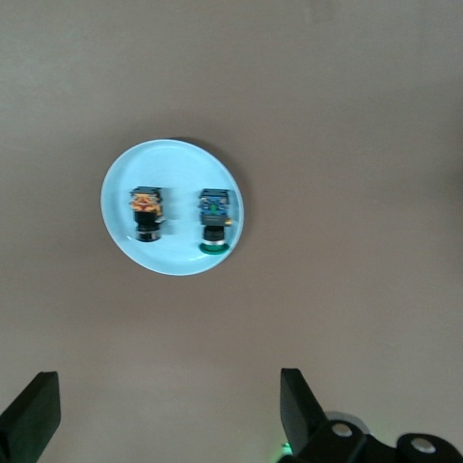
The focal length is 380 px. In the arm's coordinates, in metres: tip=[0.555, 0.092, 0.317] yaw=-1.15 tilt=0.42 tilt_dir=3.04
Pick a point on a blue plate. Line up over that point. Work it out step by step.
Blue plate: at (172, 208)
Going straight down, the gripper lands at: (245, 170)
Gap right in the image ≈ -0.093 m
Gap up in the image ≈ -0.055 m
Image right, in the arm's axes = (cos(yaw), sin(yaw)) = (cos(-1.15), sin(-1.15)) = (0.408, -0.913)
Image up, in the arm's axes = (-sin(yaw), cos(yaw)) = (0.913, 0.408)
Move = gap right × image right + gap up × image up = -0.093 × (0.408, -0.913) + (-0.055) × (0.913, 0.408) = (-0.088, 0.062) m
Goal = tip + move = (0.555, 0.092) + (-0.088, 0.062) = (0.467, 0.154) m
Distance to move = √((-0.088)² + 0.062²) = 0.108 m
Lined up already (within 0.02 m)? 0.108 ≥ 0.02, so no
